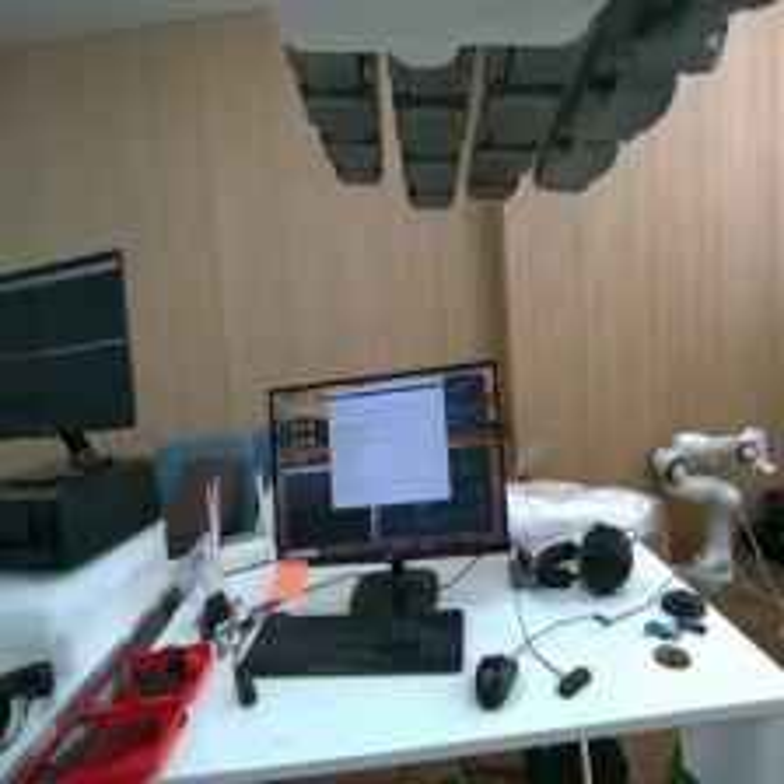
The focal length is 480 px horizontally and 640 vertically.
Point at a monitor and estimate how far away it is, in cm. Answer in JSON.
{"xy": [390, 470], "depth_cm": 109.9}
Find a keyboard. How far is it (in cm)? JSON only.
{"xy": [355, 645], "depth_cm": 95.1}
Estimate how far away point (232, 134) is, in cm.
273.7
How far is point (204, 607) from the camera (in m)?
1.10
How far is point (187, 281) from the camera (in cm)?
277.2
